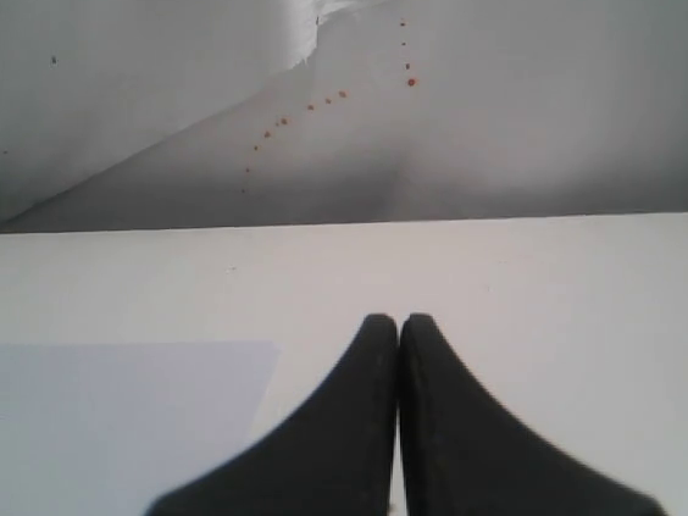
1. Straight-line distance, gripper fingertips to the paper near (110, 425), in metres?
0.423 m
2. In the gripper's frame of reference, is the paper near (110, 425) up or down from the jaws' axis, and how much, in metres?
0.235 m down
